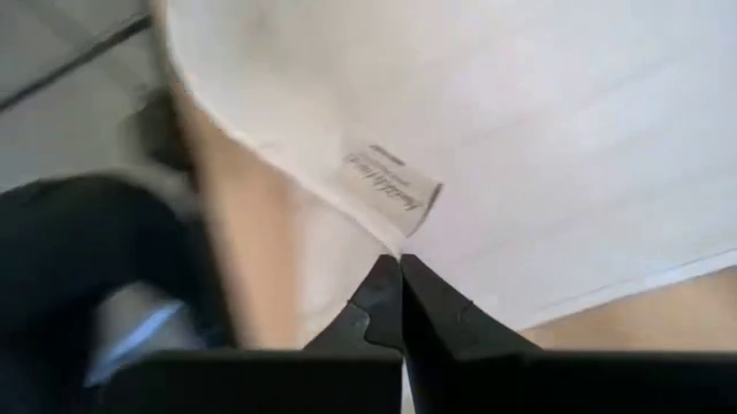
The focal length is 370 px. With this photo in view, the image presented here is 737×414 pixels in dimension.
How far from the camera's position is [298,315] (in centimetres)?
27.5

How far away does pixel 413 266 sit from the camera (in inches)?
3.74

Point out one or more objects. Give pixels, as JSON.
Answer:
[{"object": "sewn label", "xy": [392, 190]}]

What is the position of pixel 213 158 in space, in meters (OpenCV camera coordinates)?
(-0.139, -0.045, 0.339)

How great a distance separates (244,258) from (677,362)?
0.30m

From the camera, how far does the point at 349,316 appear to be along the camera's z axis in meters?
0.07

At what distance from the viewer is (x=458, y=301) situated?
0.241 ft

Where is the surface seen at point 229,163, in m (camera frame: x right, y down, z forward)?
(-0.121, -0.039, 0.332)

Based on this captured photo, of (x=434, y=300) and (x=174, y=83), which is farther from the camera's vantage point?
(x=174, y=83)

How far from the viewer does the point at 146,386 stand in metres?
0.04

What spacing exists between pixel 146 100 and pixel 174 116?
0.107 feet

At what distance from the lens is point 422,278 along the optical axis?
0.09 m

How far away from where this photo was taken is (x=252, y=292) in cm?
29.0

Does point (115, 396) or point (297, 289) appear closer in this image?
point (115, 396)

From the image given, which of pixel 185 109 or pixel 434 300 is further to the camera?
pixel 185 109

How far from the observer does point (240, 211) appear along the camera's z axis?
0.32m

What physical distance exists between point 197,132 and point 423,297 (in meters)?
0.34

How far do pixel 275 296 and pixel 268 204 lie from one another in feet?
0.25
